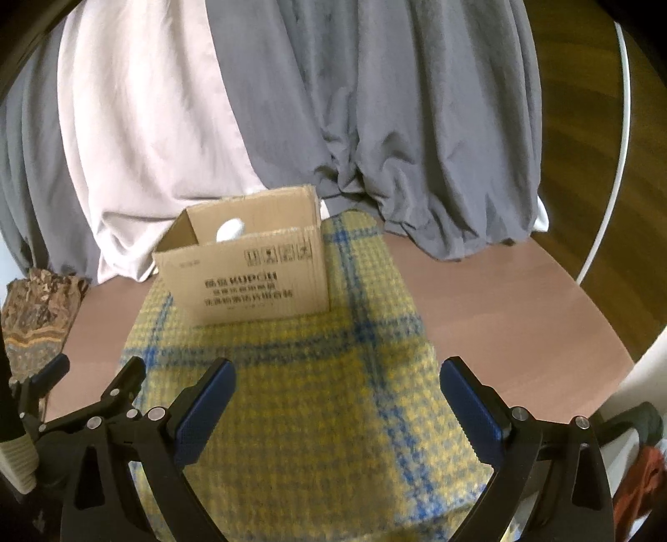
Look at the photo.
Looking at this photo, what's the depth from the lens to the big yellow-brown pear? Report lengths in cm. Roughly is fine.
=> no big yellow-brown pear visible
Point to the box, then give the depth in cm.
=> (250,279), 33 centimeters
